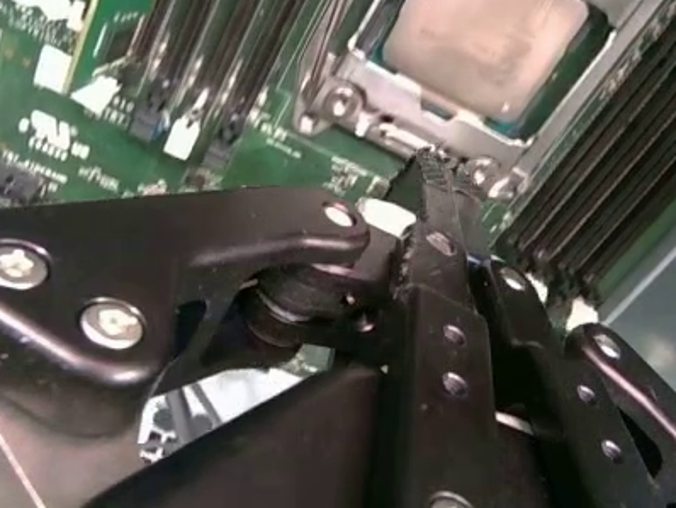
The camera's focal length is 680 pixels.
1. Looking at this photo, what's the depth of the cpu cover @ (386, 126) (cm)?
19.0 cm.
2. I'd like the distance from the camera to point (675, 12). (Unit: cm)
17.1 cm.
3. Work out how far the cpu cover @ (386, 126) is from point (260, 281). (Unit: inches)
3.8 in.
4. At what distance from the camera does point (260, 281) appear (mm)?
106 mm.
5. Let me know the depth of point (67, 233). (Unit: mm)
80 mm.
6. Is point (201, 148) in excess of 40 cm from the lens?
No.
